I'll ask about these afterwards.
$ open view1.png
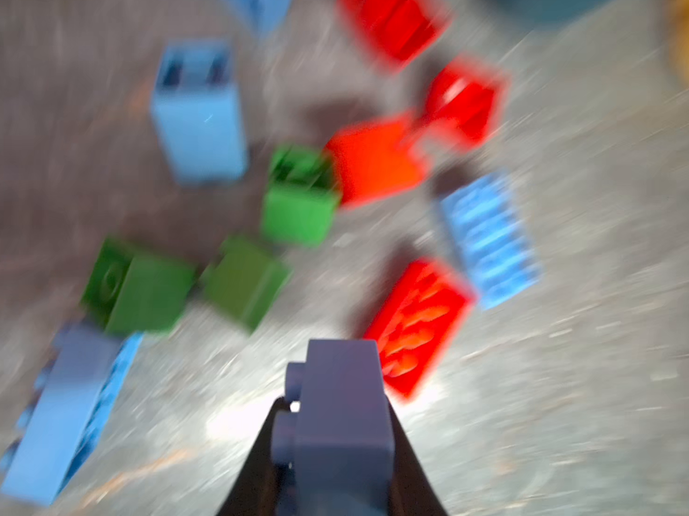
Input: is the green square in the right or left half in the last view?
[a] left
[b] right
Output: [a] left
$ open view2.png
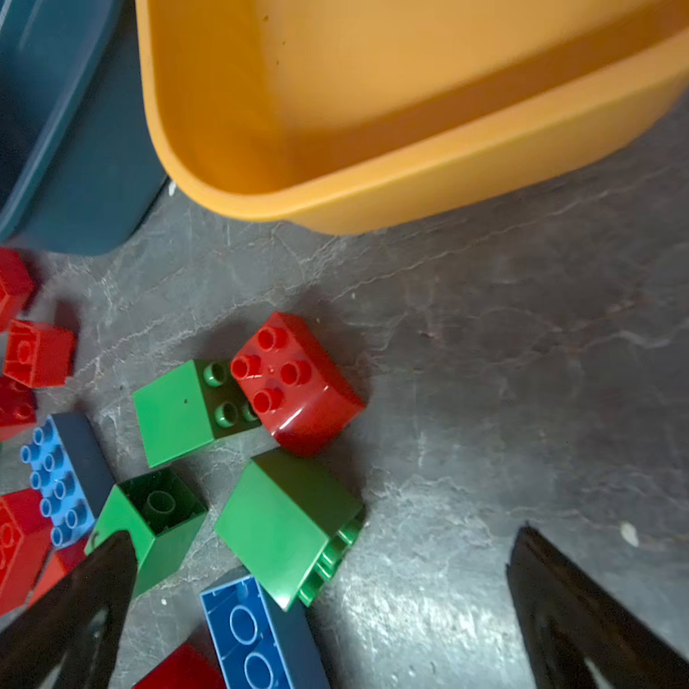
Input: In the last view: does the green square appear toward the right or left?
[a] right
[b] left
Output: [b] left
